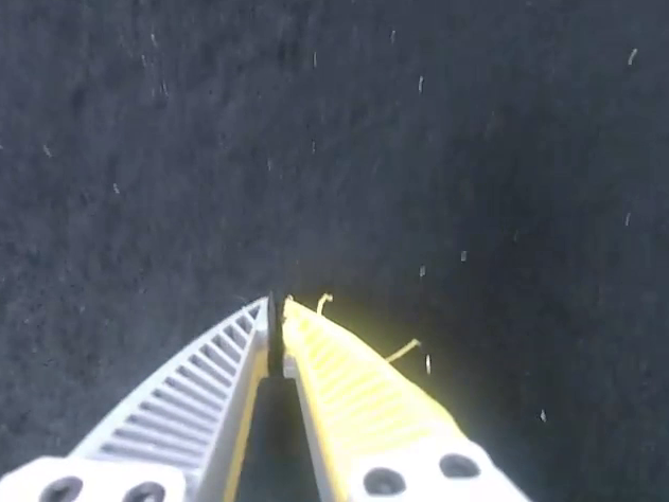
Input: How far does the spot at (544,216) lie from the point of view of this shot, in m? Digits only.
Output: 0.166
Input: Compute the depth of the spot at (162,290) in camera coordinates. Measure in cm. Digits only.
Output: 14.3
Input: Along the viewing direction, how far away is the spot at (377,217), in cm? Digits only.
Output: 15.8
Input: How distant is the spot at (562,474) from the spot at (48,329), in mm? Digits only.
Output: 158
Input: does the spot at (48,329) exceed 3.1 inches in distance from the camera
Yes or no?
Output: yes
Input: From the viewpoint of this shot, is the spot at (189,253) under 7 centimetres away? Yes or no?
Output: no
